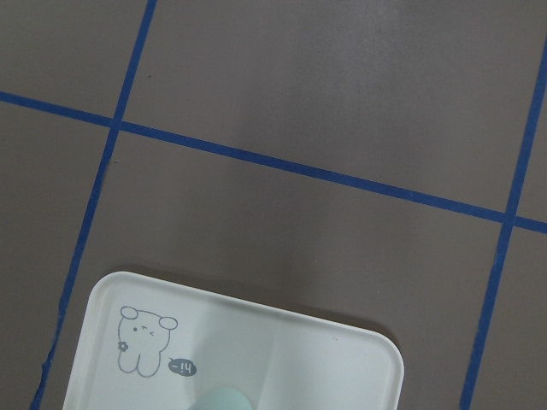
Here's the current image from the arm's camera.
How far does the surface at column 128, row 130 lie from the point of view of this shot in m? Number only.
0.410
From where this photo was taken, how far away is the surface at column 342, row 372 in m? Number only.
0.376
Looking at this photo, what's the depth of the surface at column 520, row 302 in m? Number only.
0.371
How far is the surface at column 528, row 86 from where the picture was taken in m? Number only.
0.381
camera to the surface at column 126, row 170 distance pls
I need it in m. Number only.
0.407
